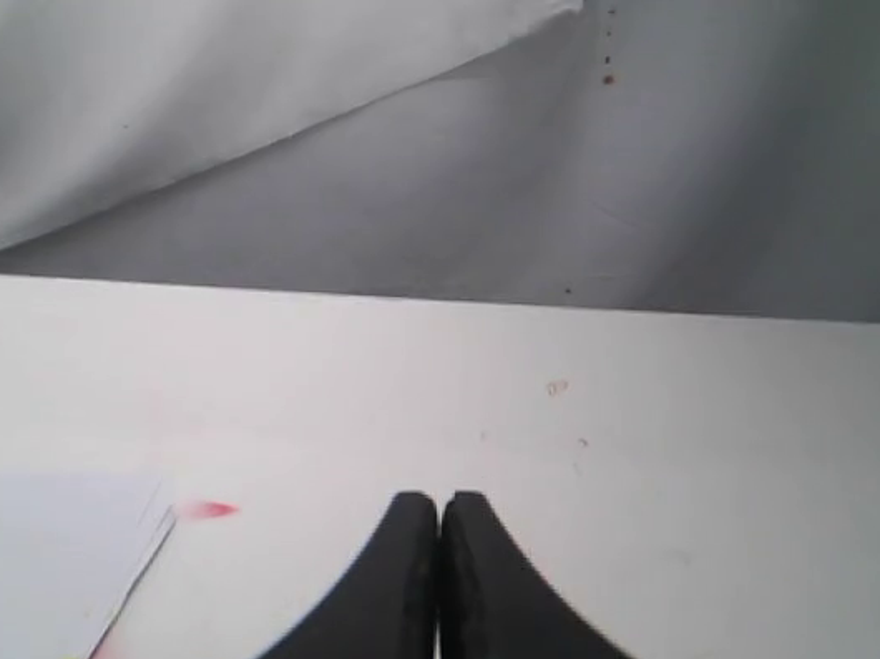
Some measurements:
[request] How far is the paper at pixel x=20, y=568 laterally from where the fingertips are? Reply in plain English.
[reply] The TCP must translate sideways to align with the paper at pixel x=20, y=568, by 0.205 m left.
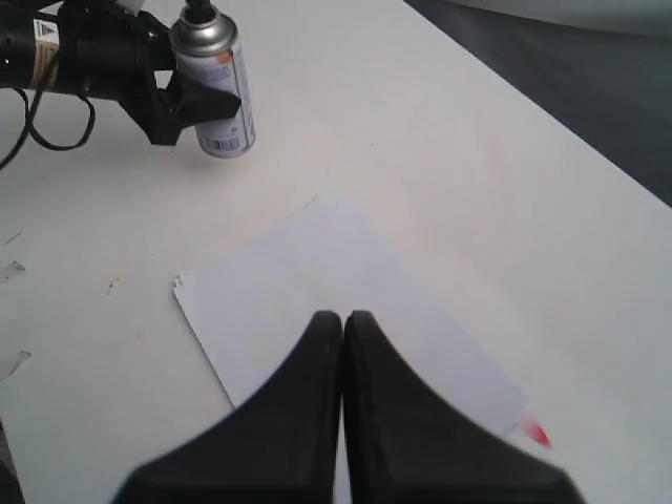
[request] How far is the black nozzle laterally from where the fingertips are? Reply in plain English.
[reply] The TCP must translate sideways to align with the black nozzle, by 0.120 m left.
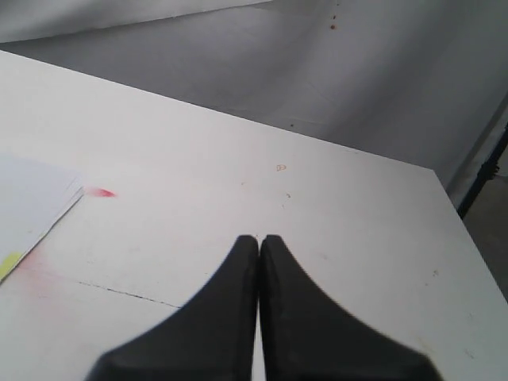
[request] How far is the paper at pixel x=37, y=190 laterally from where the fingertips are? Reply in plain English.
[reply] The TCP must translate sideways to align with the paper at pixel x=37, y=190, by 0.225 m left.
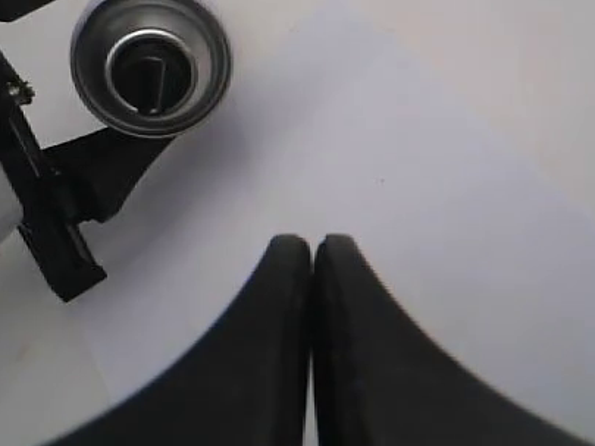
[request] How far is the paper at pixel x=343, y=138 laterally from where the fingertips are? Reply in plain English.
[reply] The TCP must translate sideways to align with the paper, by 0.023 m right.
